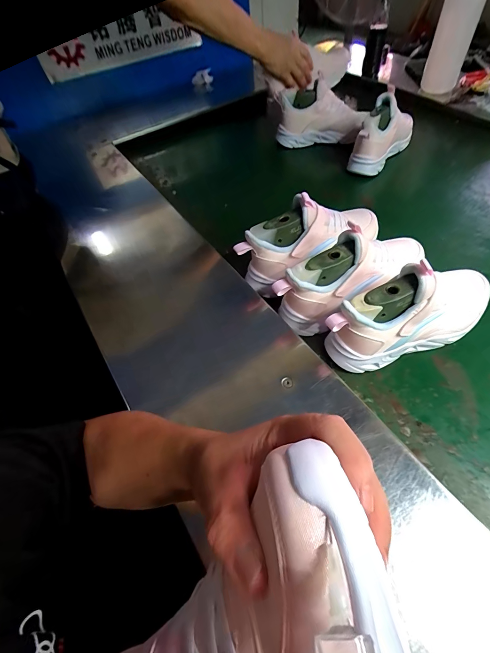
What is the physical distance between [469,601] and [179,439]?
11.58 inches

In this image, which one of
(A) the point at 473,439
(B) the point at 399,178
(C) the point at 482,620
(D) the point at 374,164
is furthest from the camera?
(B) the point at 399,178

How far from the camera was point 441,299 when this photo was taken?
370 mm

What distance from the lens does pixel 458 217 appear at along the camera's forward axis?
1.841 ft

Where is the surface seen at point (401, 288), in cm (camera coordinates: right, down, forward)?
(18.7, -4.5, 34.8)

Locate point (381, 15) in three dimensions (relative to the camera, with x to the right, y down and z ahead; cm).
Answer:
(36.6, -83.0, 77.8)

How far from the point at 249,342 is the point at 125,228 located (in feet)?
2.397

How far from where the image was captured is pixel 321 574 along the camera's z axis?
0.102 metres

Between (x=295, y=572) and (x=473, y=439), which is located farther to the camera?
(x=473, y=439)

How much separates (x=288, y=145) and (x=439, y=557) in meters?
0.838

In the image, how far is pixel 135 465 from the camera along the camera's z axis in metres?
0.263

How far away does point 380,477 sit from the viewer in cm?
31.6

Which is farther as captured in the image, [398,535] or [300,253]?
[300,253]

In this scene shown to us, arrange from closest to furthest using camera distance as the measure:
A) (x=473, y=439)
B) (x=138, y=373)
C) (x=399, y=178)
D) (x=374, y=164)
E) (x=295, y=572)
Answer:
(x=295, y=572), (x=473, y=439), (x=374, y=164), (x=399, y=178), (x=138, y=373)

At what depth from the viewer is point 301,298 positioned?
15.93 inches

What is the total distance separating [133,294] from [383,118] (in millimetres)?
723

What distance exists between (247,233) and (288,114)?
1.574ft

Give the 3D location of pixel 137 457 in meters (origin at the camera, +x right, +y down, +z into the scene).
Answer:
(-0.090, 0.110, 0.266)

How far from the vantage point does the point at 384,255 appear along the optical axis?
1.396ft

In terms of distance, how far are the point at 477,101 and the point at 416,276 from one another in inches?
29.20

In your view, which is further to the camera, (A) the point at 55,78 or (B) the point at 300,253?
(A) the point at 55,78

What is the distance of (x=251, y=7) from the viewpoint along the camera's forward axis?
2.965 feet

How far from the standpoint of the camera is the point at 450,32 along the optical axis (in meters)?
0.677
